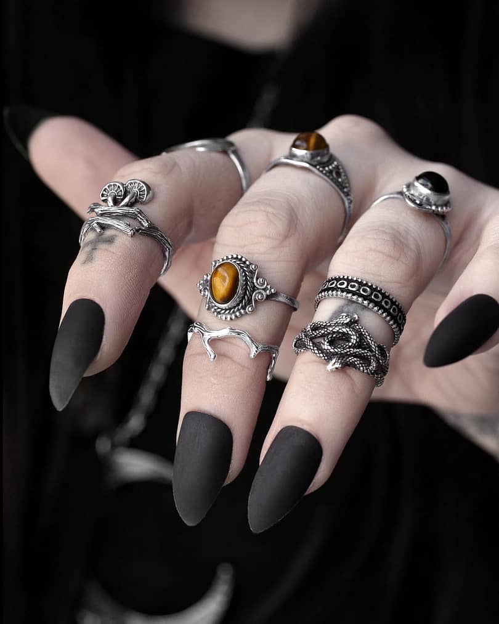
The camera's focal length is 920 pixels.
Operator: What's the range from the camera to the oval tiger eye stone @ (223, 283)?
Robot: 18.0 centimeters
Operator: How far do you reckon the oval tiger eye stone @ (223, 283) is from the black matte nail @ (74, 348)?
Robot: 3.2 centimeters
